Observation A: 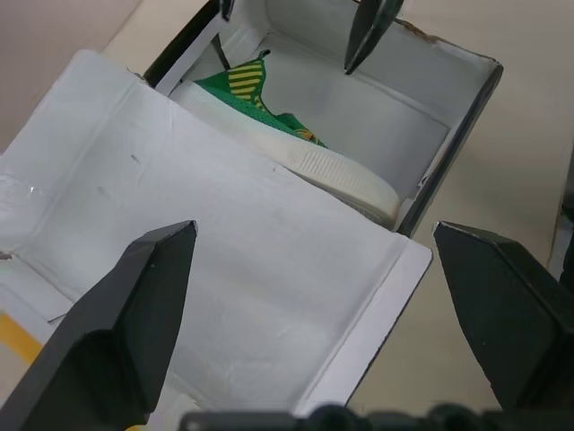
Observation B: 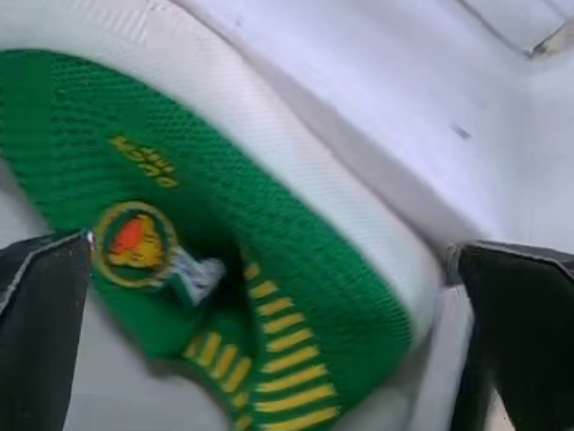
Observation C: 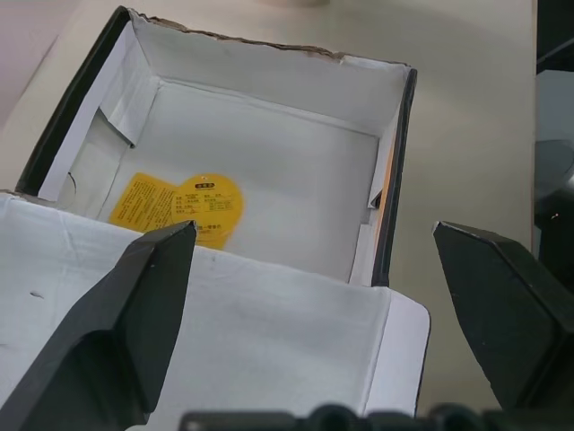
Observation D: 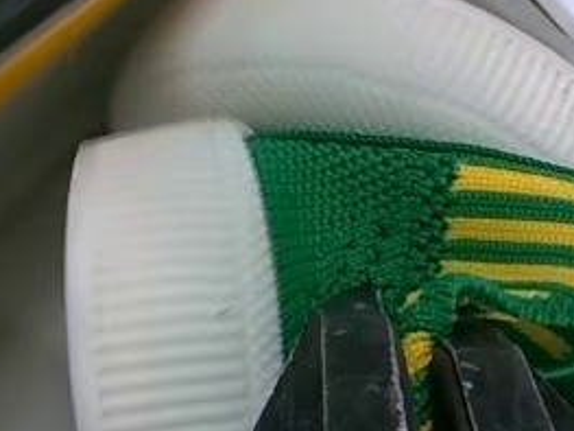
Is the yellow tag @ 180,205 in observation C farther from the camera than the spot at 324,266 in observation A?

Yes

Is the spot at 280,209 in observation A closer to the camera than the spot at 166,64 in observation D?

No

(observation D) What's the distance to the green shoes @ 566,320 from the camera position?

96 mm

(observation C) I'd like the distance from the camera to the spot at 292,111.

257 mm

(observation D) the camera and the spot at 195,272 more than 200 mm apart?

No

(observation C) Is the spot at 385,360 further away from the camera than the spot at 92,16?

No

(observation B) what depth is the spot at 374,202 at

126 mm

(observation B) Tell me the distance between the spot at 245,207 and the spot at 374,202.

27 mm

